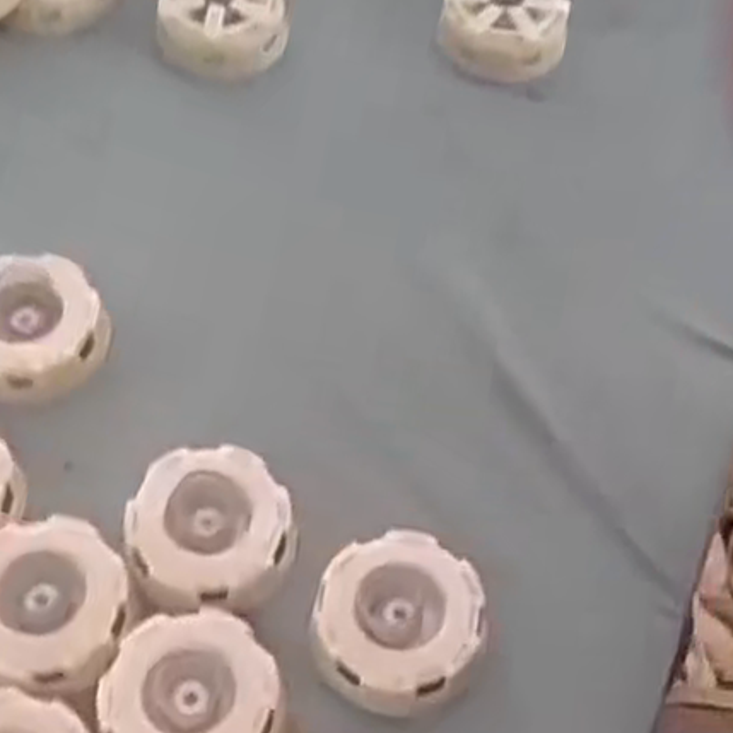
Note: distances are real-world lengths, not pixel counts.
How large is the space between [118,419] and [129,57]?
190 millimetres

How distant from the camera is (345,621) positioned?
44.1 centimetres

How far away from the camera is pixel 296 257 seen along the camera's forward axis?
1.901 ft

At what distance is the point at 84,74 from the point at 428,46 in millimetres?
165

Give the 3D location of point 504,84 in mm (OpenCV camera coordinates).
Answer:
(66, -135, 606)

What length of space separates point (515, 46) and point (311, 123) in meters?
0.103

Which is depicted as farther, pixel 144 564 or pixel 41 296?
pixel 41 296

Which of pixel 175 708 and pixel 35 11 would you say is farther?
pixel 35 11

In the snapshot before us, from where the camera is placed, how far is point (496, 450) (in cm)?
51.1

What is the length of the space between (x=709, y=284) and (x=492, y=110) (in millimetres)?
139

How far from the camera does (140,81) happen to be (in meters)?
0.608

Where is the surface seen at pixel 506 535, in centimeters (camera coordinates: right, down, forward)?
(5.5, 6.6, 48.7)

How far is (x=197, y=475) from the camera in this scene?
46.5 centimetres

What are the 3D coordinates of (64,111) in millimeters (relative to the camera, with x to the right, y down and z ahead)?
(-144, -121, 605)

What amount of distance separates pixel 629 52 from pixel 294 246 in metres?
0.189

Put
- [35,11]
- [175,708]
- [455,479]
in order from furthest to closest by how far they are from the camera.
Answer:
1. [35,11]
2. [455,479]
3. [175,708]

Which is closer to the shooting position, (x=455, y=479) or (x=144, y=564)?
(x=144, y=564)

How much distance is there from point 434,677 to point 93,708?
0.120 m

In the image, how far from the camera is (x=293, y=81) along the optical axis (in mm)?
615

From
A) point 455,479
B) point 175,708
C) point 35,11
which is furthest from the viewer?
point 35,11

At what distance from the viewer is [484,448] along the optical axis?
51.2 centimetres

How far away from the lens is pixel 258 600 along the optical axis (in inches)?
18.00

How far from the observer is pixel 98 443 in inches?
20.35
